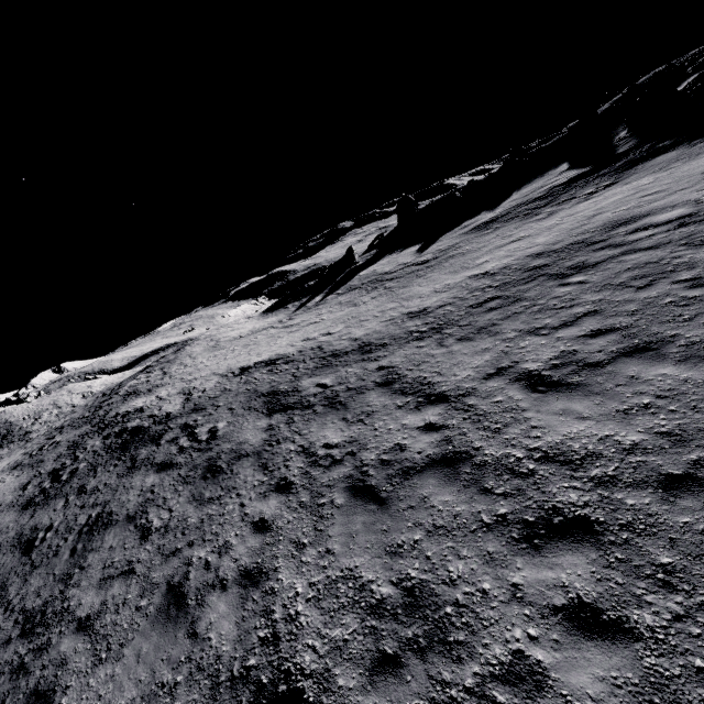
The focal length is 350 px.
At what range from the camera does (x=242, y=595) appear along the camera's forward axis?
602cm

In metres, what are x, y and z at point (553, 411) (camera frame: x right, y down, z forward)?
(3.55, 1.05, 6.19)

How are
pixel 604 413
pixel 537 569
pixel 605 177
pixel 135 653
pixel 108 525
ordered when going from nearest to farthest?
1. pixel 537 569
2. pixel 604 413
3. pixel 135 653
4. pixel 108 525
5. pixel 605 177

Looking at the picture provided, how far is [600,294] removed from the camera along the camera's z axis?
898cm

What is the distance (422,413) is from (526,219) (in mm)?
19519

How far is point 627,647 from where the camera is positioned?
10.8 feet

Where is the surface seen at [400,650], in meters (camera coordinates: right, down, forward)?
(0.58, 3.56, 4.20)

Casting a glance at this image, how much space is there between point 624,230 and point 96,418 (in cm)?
2863

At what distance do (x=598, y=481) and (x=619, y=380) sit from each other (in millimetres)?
2319

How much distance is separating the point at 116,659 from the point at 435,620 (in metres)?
5.85

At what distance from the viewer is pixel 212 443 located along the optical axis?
12023 mm

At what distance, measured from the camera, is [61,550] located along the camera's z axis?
10117mm

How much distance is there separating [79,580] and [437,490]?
9108mm

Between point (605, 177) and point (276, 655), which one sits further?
point (605, 177)

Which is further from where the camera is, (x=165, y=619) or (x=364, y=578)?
(x=165, y=619)

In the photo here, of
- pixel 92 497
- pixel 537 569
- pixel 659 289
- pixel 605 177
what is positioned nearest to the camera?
pixel 537 569

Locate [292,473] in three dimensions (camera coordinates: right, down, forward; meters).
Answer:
(-1.45, 2.94, 8.52)

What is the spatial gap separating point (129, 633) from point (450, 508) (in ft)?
21.0

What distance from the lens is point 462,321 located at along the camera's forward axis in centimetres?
1189

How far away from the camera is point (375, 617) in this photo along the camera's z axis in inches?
184

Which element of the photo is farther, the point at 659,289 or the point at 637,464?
the point at 659,289

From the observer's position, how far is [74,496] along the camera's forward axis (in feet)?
42.4

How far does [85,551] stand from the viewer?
956cm
